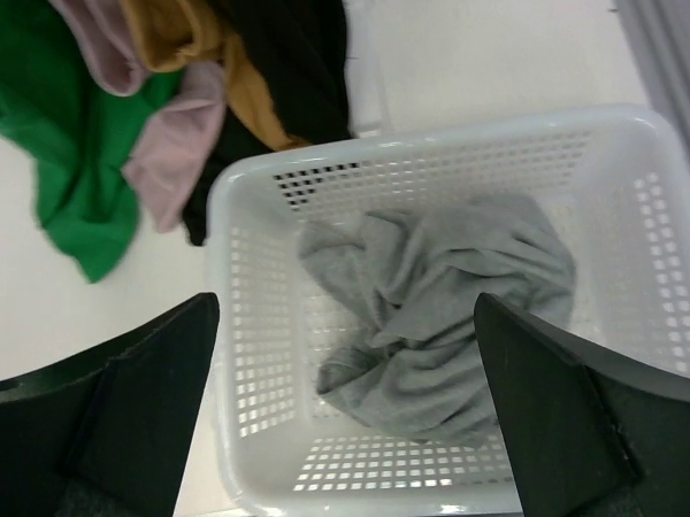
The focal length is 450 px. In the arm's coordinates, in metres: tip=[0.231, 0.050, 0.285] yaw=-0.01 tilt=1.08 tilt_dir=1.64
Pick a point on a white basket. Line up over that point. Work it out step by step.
White basket: at (613, 183)
Where the gripper would land: (390, 323)
Offset right in the image ≈ 0.184 m
Offset up in the image ≈ 0.110 m
Image right, in the arm's axes = (cos(yaw), sin(yaw)) = (cos(-0.01), sin(-0.01)) = (1.000, -0.010)
Image up, in the arm's axes = (-sin(yaw), cos(yaw)) = (0.010, 1.000)
Move = offset right · image right + offset up · image up = 0.184 · (1.000, -0.010) + 0.110 · (0.010, 1.000) = (0.185, 0.108) m
Goal = tip + move = (0.231, 0.050) + (0.185, 0.108) = (0.416, 0.158) m
Length of the move = √(0.185² + 0.108²) = 0.214 m
Lined up before moving (within 0.02 m)? 0.214 ≥ 0.02, so no
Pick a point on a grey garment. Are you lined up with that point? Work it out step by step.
Grey garment: at (408, 378)
Where the gripper would land: (390, 323)
Offset right in the image ≈ 0.013 m
Offset up in the image ≈ -0.041 m
Image right, in the arm's axes = (cos(yaw), sin(yaw)) = (cos(-0.01), sin(-0.01)) = (1.000, -0.010)
Image up, in the arm's axes = (-sin(yaw), cos(yaw)) = (0.010, 1.000)
Move = offset right · image right + offset up · image up = 0.013 · (1.000, -0.010) + (-0.041) · (0.010, 1.000) = (0.013, -0.041) m
Goal = tip + move = (0.231, 0.050) + (0.013, -0.041) = (0.244, 0.009) m
Length of the move = √(0.013² + (-0.041)²) = 0.043 m
Lined up (within 0.02 m)? 0.043 ≥ 0.02, so no
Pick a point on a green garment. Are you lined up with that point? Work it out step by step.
Green garment: at (40, 98)
Where the gripper would land: (390, 323)
Offset right in the image ≈ -0.285 m
Offset up in the image ≈ 0.189 m
Image right, in the arm's axes = (cos(yaw), sin(yaw)) = (cos(-0.01), sin(-0.01)) = (1.000, -0.010)
Image up, in the arm's axes = (-sin(yaw), cos(yaw)) = (0.010, 1.000)
Move = offset right · image right + offset up · image up = -0.285 · (1.000, -0.010) + 0.189 · (0.010, 1.000) = (-0.283, 0.192) m
Goal = tip + move = (0.231, 0.050) + (-0.283, 0.192) = (-0.052, 0.242) m
Length of the move = √((-0.283)² + 0.192²) = 0.342 m
Lined up (within 0.02 m)? 0.342 ≥ 0.02, so no
